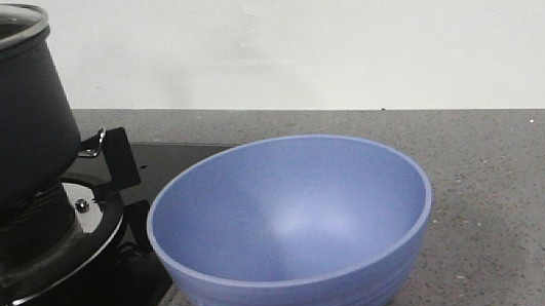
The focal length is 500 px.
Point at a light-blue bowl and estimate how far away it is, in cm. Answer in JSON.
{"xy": [281, 234], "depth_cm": 32.9}
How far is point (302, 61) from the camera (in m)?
0.54
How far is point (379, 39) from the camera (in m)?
0.51
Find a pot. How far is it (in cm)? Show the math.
Location: (39, 132)
Endpoints: (40, 8), (40, 190)
Span in pixels = 190 - 8 = 182 px
Real span ≈ 11.8 cm
Distance = focal length * real span / span in pixels = 500 * 11.8 / 182 = 32.4 cm
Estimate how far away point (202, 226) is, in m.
0.29
